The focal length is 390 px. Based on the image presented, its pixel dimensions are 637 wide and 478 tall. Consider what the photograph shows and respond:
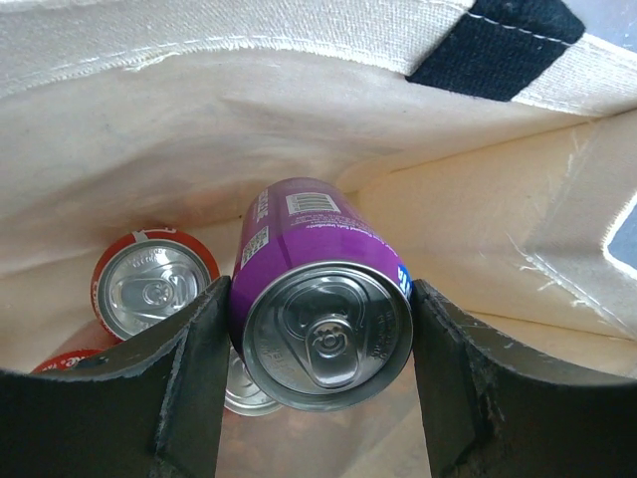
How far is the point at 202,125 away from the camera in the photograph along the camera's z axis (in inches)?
5.94

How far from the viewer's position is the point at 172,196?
23.0cm

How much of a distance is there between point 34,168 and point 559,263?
0.19 meters

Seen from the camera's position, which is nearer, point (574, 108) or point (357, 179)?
point (574, 108)

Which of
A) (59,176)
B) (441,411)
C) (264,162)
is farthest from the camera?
(264,162)

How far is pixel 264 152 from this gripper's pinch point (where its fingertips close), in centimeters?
9.0

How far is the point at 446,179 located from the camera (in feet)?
0.72

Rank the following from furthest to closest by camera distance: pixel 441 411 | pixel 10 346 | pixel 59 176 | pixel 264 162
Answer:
pixel 10 346 → pixel 264 162 → pixel 59 176 → pixel 441 411

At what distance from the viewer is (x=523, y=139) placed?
0.567 ft

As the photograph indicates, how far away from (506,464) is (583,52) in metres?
0.12

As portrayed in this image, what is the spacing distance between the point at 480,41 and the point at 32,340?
317 millimetres

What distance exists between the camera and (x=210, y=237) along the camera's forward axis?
1.006ft

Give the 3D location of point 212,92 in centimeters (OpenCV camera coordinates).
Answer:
(-3.6, -4.8, 12.7)

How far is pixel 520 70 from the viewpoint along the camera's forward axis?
0.12 meters

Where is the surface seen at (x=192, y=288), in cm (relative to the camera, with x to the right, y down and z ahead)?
(-6.6, 2.5, 19.7)

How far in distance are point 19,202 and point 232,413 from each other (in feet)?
0.57

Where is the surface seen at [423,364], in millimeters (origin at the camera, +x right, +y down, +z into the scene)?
(31, 39, 121)

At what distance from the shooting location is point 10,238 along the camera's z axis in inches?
7.85

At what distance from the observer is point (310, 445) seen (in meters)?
0.22

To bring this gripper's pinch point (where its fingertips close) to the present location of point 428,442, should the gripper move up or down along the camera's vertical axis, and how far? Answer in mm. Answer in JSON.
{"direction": "down", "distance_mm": 42}

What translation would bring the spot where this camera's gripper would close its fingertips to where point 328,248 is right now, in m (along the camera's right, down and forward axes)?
(0.001, -0.017, -0.034)

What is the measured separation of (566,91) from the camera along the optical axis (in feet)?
0.43

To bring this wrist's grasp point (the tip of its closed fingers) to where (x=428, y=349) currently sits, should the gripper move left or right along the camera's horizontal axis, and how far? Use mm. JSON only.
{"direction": "right", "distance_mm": 30}

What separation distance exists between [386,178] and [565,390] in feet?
0.81

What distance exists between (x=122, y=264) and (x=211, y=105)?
0.323 ft

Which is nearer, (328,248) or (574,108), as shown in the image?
(328,248)
